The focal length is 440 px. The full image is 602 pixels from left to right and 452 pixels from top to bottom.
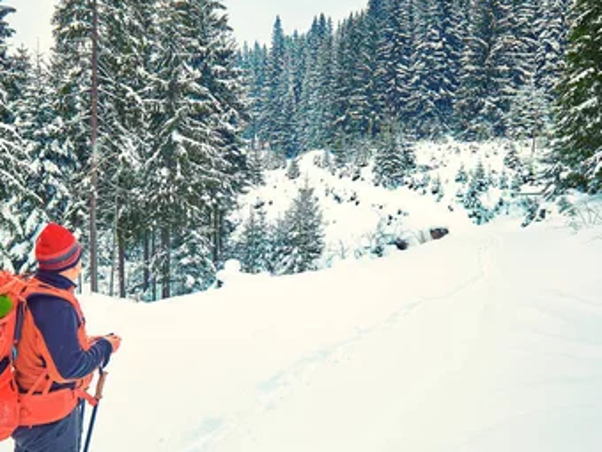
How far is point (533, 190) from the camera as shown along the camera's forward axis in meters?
28.1

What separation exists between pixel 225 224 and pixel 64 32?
43.5 feet

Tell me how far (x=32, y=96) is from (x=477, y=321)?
23414 mm

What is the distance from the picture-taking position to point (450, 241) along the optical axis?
53.3 ft

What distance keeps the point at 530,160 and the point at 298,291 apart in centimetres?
2909

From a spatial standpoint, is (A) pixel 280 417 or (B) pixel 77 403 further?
(A) pixel 280 417

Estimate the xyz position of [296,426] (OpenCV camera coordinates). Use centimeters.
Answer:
(-5, 202, 425)

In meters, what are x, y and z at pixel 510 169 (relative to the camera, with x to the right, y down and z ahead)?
(15.20, -3.94, 33.73)

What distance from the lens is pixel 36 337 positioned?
93.6 inches

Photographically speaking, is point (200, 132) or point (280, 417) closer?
point (280, 417)

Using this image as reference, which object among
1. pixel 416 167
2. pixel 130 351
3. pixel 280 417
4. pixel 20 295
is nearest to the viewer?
pixel 20 295

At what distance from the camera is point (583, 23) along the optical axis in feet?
51.7

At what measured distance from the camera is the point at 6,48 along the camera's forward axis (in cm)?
1658

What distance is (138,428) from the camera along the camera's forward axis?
4.36 meters

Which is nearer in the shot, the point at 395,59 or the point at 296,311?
the point at 296,311

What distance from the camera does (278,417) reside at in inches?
175

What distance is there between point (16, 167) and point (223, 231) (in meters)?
11.8

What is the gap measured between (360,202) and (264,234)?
29.0 feet

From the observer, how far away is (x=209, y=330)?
7233 mm

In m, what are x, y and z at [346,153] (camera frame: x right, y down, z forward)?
(4.78, -7.74, 49.97)

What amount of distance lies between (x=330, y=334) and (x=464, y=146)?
3991 cm

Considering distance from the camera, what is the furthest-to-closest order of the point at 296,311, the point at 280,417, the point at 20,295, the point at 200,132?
the point at 200,132 > the point at 296,311 > the point at 280,417 > the point at 20,295

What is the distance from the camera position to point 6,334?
2.23 m
